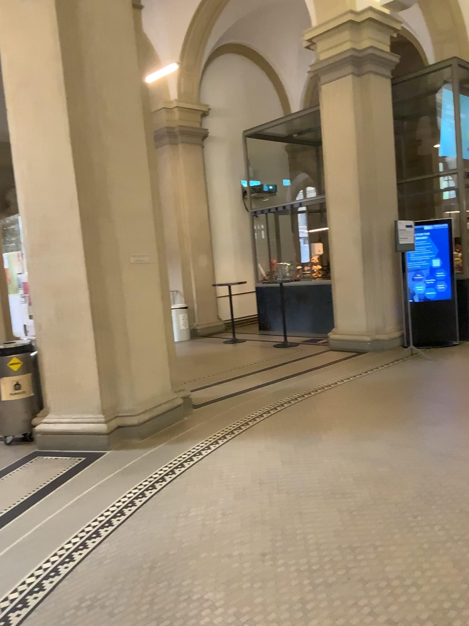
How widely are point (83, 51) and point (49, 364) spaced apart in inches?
105

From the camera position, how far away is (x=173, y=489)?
345cm

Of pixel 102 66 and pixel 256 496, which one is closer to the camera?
pixel 256 496

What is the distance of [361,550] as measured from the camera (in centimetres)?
256

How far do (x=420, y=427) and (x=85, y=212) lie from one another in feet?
10.7

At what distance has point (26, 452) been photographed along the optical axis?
4.39m

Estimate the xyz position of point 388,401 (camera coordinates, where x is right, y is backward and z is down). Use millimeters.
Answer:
(1453, -4957, 853)

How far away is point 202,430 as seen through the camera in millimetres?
4582

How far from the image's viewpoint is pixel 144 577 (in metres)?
2.50

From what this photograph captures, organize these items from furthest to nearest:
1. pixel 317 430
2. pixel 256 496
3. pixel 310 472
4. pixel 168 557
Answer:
1. pixel 317 430
2. pixel 310 472
3. pixel 256 496
4. pixel 168 557

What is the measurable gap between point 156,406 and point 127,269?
4.35 feet

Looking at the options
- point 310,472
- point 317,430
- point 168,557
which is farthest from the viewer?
point 317,430

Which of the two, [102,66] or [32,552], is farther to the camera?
[102,66]

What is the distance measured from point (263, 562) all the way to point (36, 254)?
3118mm

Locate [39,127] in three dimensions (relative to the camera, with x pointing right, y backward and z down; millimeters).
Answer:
(-1621, -4305, -1517)

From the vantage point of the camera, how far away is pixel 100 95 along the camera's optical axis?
14.6ft

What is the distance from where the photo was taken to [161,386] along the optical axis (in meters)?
4.98

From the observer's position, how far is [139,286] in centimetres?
470

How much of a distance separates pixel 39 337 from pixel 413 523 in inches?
130

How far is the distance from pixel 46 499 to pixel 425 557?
238 cm

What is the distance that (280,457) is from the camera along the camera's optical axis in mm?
3846

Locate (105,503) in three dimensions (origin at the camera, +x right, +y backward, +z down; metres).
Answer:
(-0.83, -3.31, 1.22)
